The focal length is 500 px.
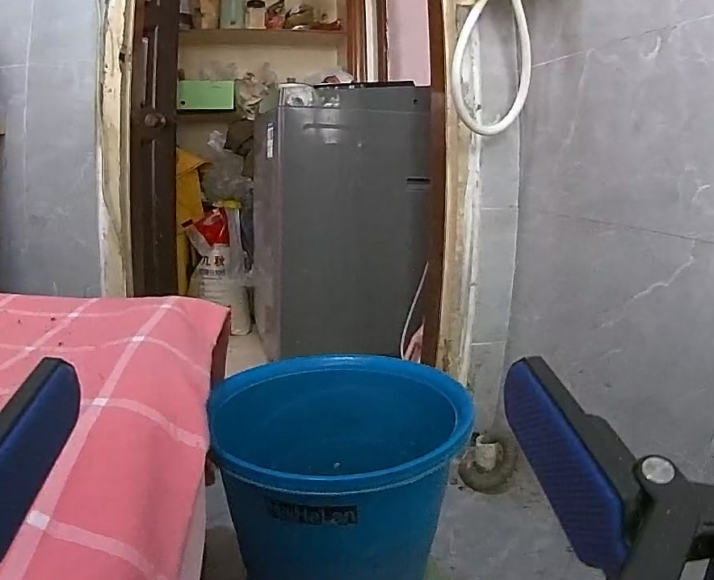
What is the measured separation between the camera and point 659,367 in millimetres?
633

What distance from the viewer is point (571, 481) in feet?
0.28

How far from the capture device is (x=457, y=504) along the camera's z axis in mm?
926

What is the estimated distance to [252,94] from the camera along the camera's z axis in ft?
6.36

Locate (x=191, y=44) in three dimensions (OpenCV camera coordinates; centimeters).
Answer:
(-72.7, -109.6, 193.5)

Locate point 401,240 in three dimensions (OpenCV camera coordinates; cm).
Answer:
(12.7, -13.8, 139.7)

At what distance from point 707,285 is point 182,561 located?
0.65m

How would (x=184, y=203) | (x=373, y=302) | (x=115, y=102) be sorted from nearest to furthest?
(x=115, y=102)
(x=373, y=302)
(x=184, y=203)

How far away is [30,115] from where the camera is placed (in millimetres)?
753

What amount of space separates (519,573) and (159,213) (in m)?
1.53

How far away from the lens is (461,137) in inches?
38.72

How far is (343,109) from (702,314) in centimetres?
101.9

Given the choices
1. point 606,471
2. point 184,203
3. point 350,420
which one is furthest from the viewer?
point 184,203

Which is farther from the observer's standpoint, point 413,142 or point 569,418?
point 413,142

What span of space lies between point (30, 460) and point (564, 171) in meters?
0.93

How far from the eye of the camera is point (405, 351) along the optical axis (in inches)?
57.03

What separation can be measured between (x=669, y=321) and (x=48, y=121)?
1.11 m

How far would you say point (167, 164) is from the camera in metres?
1.60

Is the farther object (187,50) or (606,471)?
(187,50)

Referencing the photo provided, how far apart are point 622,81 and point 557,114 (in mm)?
195

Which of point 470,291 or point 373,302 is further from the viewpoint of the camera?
point 373,302

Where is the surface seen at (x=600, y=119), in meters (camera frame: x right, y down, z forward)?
(0.418, -0.267, 0.726)

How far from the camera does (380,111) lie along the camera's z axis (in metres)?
1.30
